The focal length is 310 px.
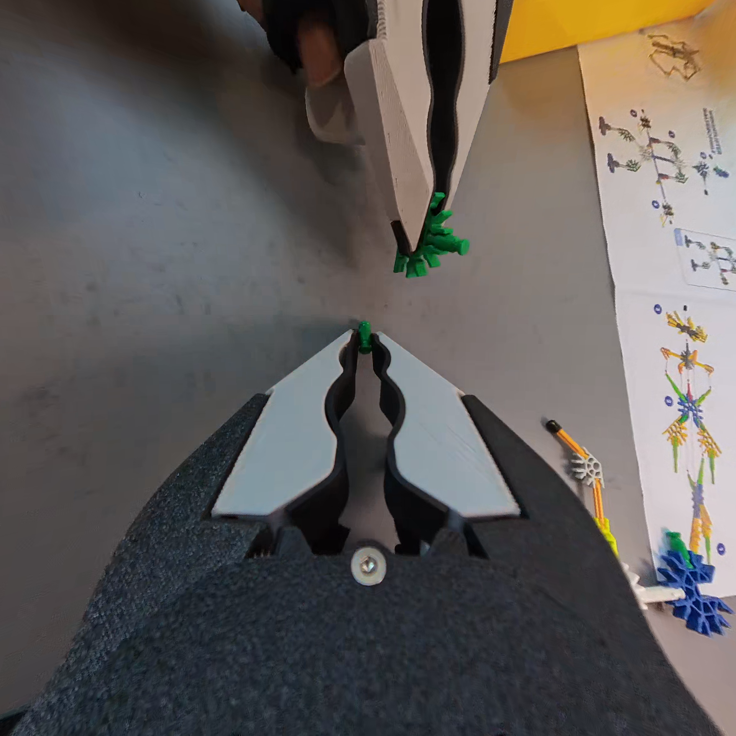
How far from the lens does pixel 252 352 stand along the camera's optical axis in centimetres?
14.4

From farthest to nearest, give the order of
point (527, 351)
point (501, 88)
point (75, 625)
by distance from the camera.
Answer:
point (501, 88), point (527, 351), point (75, 625)

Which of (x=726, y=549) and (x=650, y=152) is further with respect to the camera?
(x=650, y=152)

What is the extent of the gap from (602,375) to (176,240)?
245 millimetres

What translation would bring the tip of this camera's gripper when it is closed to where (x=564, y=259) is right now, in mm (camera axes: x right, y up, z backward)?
(126, 55, -45)

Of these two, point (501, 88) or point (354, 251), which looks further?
point (501, 88)

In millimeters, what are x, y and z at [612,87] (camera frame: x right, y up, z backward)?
(189, 217, -239)

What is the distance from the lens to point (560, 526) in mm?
62

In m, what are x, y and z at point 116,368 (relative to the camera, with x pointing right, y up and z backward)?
(-0.106, 0.000, -0.130)

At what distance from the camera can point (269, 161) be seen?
163 millimetres

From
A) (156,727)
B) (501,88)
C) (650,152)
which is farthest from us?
(650,152)

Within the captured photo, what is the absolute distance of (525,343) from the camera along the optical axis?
0.180m

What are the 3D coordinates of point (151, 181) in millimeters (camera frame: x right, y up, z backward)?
(-103, 88, -147)

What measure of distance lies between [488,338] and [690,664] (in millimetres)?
207

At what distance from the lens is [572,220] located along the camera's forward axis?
0.206 meters

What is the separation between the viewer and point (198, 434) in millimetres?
132

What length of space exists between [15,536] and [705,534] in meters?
0.340

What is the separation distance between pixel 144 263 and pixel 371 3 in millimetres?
127

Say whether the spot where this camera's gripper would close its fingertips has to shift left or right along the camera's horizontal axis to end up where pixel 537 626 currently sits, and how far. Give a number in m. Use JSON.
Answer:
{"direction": "right", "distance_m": 0.025}

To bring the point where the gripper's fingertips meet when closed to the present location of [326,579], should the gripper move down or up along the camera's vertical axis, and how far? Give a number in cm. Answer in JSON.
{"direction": "down", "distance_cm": 4.9}

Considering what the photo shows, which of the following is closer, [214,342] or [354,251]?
[214,342]

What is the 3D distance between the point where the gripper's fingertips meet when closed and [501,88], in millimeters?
208

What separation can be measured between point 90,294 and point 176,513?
0.122 metres

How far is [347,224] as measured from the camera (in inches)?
6.57

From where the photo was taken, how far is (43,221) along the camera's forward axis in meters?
0.133

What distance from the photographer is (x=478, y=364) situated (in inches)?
6.70

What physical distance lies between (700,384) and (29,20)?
424 mm
